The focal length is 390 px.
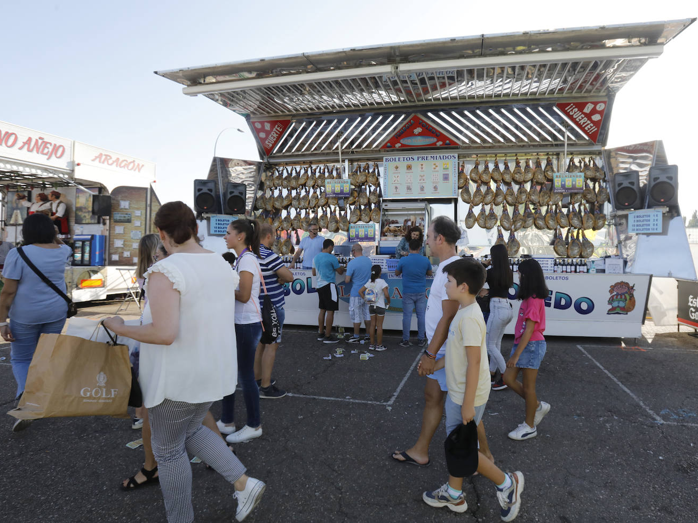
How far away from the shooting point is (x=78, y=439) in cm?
330

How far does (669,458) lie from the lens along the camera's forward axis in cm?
296

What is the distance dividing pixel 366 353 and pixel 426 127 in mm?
4865

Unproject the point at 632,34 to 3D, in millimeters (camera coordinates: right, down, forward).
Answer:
(3726, -2984, 5088)

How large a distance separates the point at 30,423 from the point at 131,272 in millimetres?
8752

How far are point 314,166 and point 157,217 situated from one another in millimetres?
7562

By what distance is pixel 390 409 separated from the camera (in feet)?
12.8

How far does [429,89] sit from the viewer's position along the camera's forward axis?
23.1 feet

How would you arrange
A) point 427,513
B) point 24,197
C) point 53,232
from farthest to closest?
point 24,197, point 53,232, point 427,513

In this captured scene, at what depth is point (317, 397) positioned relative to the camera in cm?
421

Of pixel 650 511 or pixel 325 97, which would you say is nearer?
pixel 650 511

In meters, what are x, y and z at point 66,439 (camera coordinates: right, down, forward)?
(-2.38, 1.50, 3.32)

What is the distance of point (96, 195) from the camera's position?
11.9 metres

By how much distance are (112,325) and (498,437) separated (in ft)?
9.96

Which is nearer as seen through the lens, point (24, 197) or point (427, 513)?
point (427, 513)

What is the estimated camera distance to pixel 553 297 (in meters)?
6.86

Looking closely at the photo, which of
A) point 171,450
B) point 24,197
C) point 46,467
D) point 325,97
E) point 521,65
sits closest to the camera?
point 171,450

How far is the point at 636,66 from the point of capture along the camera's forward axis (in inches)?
233

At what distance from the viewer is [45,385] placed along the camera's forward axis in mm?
2047

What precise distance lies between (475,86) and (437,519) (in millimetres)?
6692

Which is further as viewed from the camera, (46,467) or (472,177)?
(472,177)

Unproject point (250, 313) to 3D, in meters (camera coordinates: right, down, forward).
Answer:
(-0.78, 0.41, 3.10)

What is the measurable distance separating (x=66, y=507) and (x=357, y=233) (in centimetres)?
674
